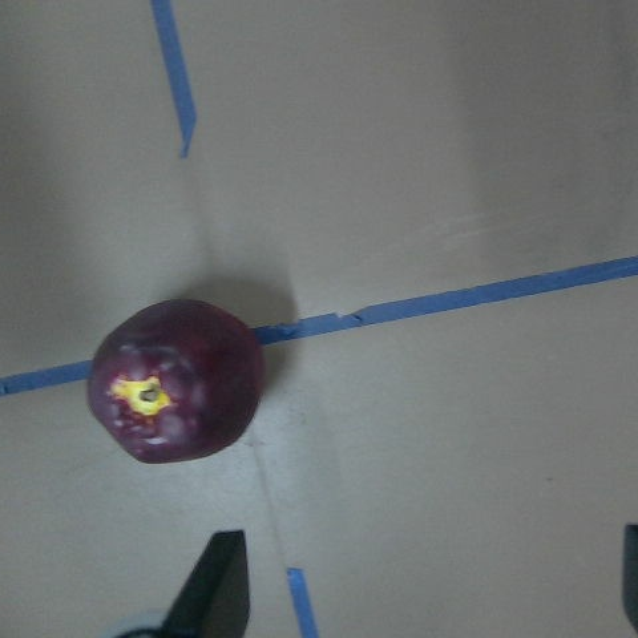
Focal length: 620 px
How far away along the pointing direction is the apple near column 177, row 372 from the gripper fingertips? roughly 10.9cm
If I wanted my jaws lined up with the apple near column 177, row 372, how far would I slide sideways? left: 10.2cm
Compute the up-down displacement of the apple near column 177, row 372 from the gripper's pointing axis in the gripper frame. up: 2.3cm
